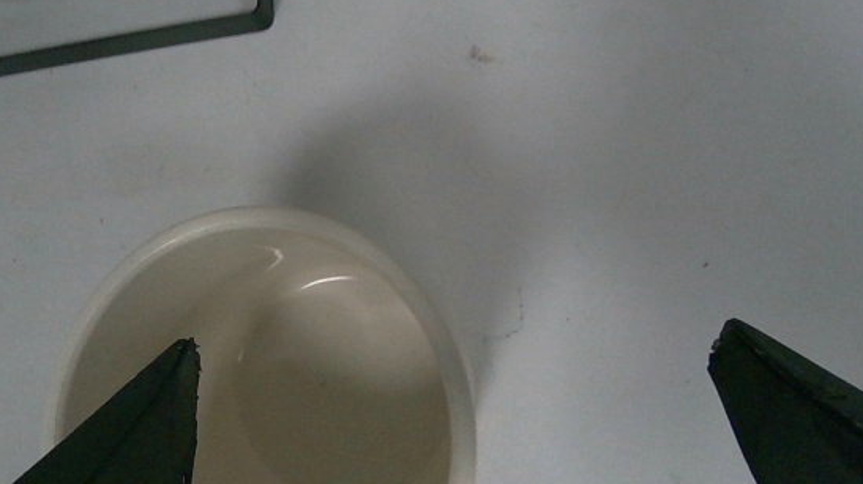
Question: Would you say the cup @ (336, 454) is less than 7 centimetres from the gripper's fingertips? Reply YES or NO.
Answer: NO

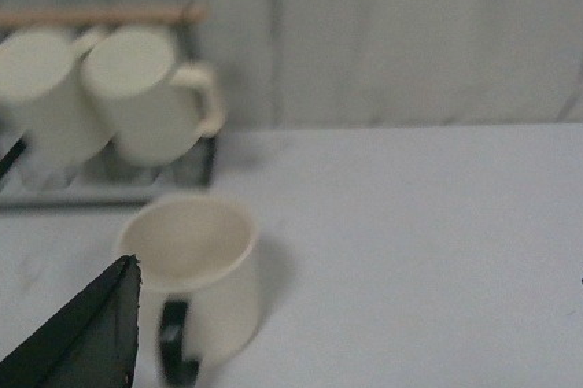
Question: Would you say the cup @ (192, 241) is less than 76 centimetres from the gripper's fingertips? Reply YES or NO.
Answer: YES

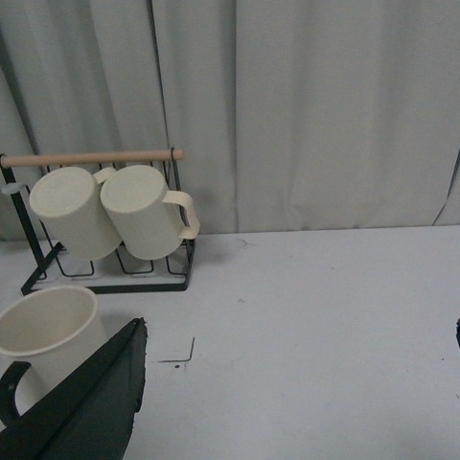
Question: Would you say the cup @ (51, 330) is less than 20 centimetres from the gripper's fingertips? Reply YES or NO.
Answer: NO

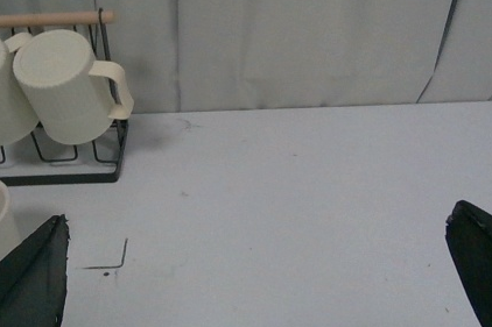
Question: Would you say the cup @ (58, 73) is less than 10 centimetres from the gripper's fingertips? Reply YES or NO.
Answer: NO

